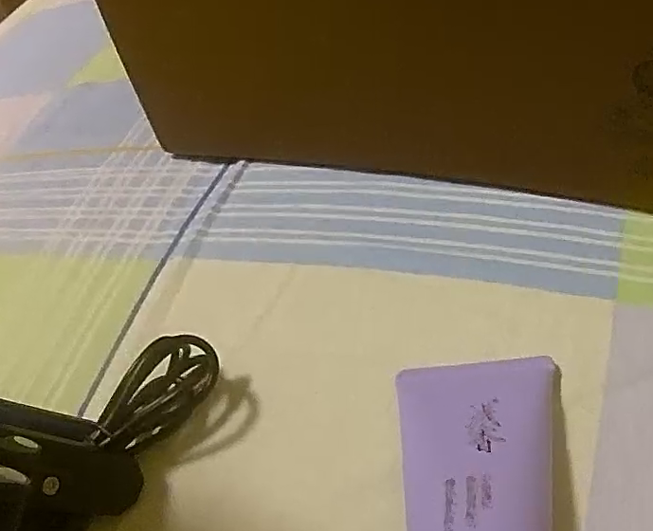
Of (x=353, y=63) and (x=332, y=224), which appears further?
(x=332, y=224)

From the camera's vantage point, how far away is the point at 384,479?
189mm

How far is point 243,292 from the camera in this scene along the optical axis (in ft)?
0.849

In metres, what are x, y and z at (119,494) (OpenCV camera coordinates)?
(-0.064, 0.065, 0.198)

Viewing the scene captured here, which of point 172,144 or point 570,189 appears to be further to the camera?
point 172,144

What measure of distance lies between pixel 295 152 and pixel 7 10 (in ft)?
7.106

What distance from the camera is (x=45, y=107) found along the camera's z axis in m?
0.438

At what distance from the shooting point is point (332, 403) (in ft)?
0.698

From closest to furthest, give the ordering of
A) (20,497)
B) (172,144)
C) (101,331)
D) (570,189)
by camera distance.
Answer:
1. (20,497)
2. (570,189)
3. (101,331)
4. (172,144)

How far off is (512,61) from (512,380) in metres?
0.107

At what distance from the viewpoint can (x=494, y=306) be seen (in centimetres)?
22.2

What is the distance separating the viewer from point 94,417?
9.38 inches

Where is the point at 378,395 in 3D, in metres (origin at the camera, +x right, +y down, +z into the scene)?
(0.015, 0.039, 0.210)

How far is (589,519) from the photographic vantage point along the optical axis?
16.3 cm

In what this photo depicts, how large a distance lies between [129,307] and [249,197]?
68 mm

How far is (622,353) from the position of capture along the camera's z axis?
19.6cm

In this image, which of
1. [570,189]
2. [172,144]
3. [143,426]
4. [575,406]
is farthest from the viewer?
[172,144]

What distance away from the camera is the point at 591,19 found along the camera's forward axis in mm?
192

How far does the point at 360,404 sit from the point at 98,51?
0.379m

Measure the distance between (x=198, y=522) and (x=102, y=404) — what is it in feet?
0.220

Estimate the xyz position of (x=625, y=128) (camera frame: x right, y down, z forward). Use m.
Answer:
(0.094, -0.047, 0.213)

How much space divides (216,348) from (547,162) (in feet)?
0.431

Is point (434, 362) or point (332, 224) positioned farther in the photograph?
point (332, 224)
